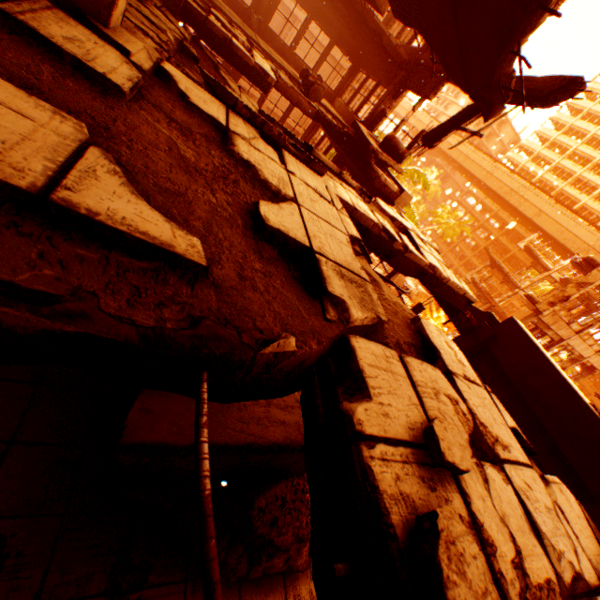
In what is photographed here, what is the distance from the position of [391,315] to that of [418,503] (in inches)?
54.1

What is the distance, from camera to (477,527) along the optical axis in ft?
3.86

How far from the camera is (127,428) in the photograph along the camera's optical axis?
8.57 feet

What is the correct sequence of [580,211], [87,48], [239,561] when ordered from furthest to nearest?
[580,211], [239,561], [87,48]

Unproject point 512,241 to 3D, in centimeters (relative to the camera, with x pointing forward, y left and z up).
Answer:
(6072, -4298, 1186)

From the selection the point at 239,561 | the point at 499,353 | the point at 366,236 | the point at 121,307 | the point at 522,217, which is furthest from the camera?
the point at 522,217

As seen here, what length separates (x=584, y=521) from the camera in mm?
1937

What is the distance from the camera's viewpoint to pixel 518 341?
5.42m

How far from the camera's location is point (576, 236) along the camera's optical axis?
3609 cm

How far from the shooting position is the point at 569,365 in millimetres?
22016

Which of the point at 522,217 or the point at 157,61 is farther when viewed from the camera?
the point at 522,217

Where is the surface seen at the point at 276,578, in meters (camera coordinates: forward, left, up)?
(3.24, 0.26, -3.01)

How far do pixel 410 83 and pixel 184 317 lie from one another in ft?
44.0

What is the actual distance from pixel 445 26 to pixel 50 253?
647 centimetres

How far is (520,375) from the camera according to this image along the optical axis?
5.23m

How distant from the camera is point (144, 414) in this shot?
2750 mm

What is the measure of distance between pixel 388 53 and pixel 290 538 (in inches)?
548

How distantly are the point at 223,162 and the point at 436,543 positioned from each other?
82.5 inches

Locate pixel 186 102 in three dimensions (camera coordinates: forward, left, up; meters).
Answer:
(2.11, 0.80, 1.39)

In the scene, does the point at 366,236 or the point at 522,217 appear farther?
the point at 522,217

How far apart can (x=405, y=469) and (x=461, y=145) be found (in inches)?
2619

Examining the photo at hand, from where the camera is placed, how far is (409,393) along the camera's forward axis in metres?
1.51
